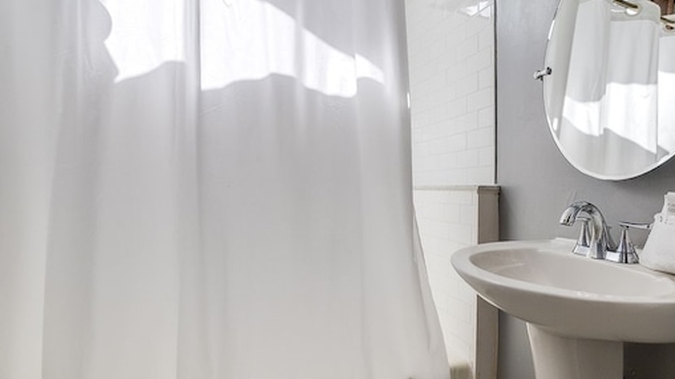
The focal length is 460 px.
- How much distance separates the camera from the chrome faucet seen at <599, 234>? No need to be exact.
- 98 centimetres.
